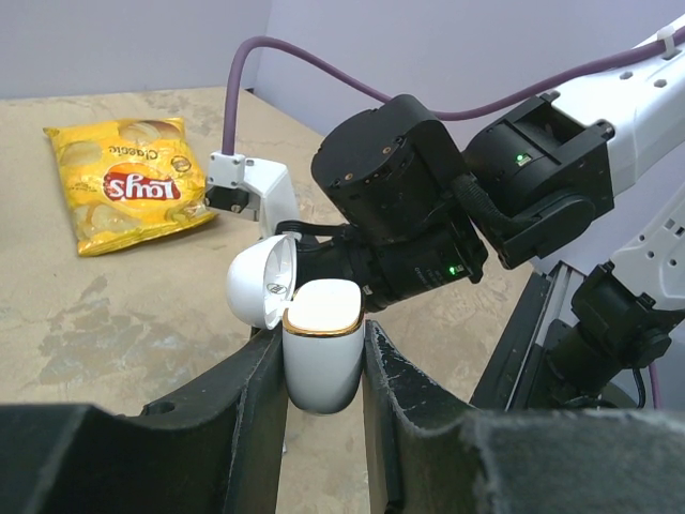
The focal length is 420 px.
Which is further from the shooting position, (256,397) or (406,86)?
(406,86)

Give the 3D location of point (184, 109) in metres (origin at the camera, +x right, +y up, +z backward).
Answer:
(-0.284, 0.259, -0.714)

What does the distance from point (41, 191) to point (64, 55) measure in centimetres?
27.7

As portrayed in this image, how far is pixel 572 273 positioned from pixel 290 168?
0.506 meters

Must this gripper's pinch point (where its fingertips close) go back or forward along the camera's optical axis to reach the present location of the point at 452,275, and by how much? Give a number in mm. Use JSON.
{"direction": "forward", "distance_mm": 109}

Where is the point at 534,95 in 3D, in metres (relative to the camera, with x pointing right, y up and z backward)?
(0.118, 0.104, -0.263)

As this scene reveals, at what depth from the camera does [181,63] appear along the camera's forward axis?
2.460 ft

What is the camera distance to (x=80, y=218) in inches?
16.03

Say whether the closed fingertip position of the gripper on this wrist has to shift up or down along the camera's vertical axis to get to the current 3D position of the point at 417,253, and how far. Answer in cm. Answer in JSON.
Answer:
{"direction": "up", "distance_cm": 2.9}

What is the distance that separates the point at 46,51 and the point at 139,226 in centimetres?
36.3

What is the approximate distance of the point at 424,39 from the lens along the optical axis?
706 millimetres

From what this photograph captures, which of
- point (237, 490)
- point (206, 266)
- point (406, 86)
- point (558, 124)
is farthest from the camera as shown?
point (406, 86)

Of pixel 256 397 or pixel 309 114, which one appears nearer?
pixel 256 397

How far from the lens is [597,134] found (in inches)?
8.69

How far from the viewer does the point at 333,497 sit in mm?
301

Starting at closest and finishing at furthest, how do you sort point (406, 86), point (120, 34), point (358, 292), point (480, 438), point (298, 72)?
point (480, 438)
point (358, 292)
point (120, 34)
point (406, 86)
point (298, 72)

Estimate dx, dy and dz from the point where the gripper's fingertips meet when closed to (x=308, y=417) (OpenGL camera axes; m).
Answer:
(-0.025, -0.105, -0.197)

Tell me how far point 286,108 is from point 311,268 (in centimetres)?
72.5

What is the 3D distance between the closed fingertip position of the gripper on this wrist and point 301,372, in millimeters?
39

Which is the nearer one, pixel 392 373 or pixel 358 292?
pixel 392 373

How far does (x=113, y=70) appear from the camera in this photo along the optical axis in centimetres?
65.9

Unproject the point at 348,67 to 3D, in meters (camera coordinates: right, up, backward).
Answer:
(-0.002, 0.370, -0.799)

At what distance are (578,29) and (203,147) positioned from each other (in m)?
0.571

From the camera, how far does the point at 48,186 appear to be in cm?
45.1

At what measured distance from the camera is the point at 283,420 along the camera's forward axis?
0.118 metres

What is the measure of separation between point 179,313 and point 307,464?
176mm

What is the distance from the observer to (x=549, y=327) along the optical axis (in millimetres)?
560
